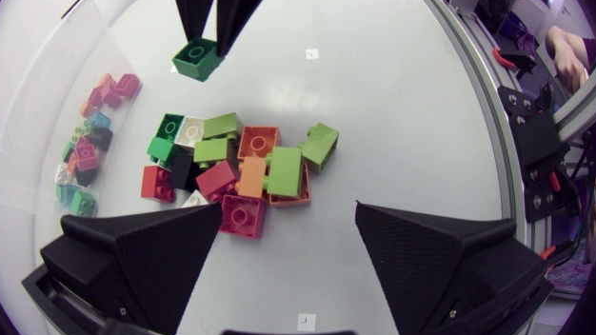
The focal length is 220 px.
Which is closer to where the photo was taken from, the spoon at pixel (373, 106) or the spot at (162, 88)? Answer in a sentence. I can't find the spoon in this picture.
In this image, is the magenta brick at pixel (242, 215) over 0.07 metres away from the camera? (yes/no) Yes
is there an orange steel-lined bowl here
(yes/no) No
